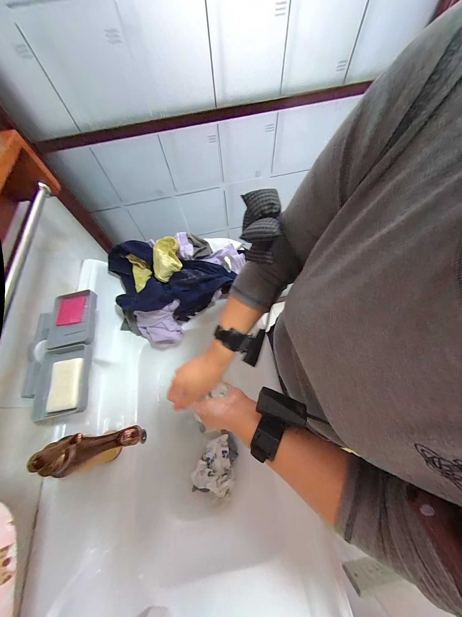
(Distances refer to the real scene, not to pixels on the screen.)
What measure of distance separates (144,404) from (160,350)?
154 mm

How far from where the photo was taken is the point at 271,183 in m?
0.692

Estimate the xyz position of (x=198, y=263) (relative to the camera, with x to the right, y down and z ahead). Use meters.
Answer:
(-0.100, -0.139, 0.628)

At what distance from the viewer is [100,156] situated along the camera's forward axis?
528 mm

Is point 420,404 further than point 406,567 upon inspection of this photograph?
No

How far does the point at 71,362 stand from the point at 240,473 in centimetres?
48.8

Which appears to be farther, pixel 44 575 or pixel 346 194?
pixel 44 575

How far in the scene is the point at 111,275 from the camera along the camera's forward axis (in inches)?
26.17

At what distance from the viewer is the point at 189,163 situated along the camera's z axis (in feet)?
1.961

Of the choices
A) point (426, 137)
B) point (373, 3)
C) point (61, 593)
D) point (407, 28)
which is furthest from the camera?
point (407, 28)

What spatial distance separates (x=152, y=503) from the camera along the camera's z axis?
46.5cm

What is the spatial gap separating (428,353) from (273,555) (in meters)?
0.526

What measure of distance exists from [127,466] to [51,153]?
780 millimetres

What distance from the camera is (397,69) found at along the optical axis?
0.467 ft

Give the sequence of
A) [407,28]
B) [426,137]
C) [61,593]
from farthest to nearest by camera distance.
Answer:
[407,28] → [61,593] → [426,137]

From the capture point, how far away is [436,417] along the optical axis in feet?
0.458

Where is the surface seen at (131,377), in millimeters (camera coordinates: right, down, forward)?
(-280, 195, 570)

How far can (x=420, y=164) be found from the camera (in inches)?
5.57

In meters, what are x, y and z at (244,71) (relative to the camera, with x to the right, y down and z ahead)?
(0.037, -0.662, 0.565)

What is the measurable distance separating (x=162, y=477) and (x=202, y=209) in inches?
32.74

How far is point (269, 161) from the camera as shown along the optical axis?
2.071ft

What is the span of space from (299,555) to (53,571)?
444mm

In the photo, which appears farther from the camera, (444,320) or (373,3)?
(373,3)
